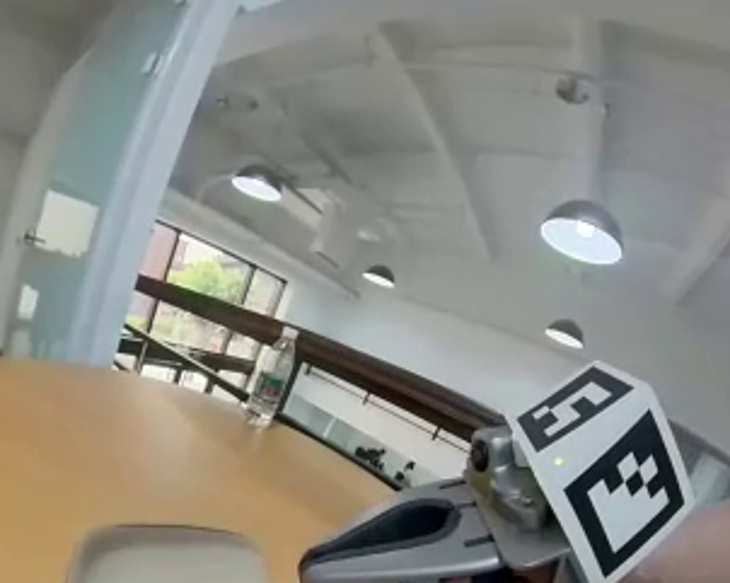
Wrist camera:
Along the camera's viewing axis, point <525, 417> is 0.20m out.
A string stretched from point <404, 451> to point <279, 93> would measure 4.85m.
The camera's distance to point <404, 451> comes out to 5.31m.
Measured from the camera, point <334, 407> is 5.68m away.
Going straight from point <344, 226> to point <22, 390> covers 4.34m.
